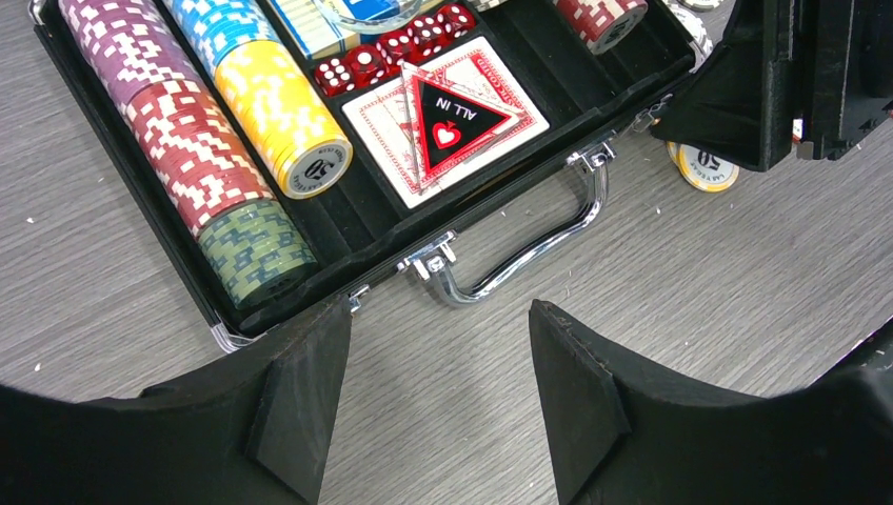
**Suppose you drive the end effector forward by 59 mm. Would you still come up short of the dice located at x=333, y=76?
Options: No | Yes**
Yes

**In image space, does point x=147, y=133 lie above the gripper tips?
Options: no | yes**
yes

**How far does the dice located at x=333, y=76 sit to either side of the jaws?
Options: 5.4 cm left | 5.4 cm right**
5.4 cm left

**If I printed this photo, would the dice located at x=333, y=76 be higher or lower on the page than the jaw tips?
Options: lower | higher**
higher

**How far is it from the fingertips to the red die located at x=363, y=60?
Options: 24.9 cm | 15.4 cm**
15.4 cm

